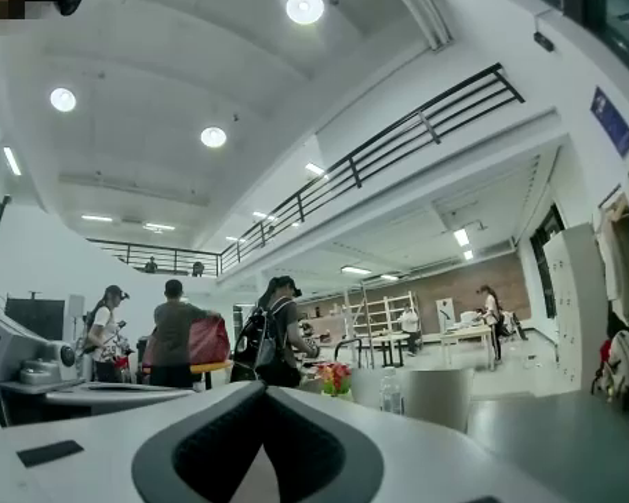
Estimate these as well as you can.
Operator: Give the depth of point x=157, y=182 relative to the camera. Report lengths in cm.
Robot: approx. 525.5 cm
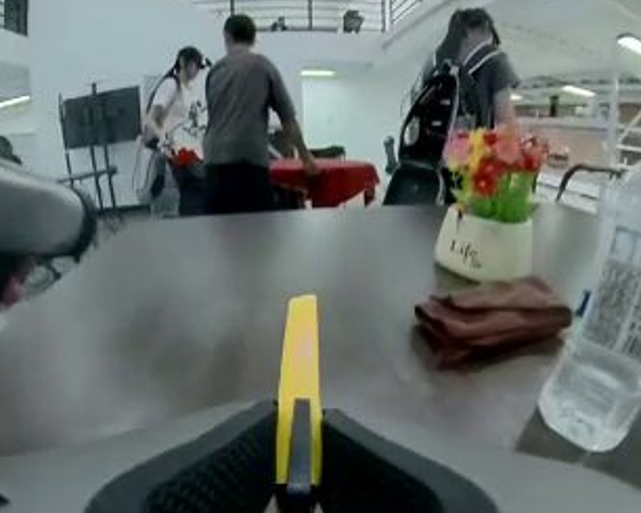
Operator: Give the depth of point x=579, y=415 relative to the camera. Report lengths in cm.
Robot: approx. 15.0 cm
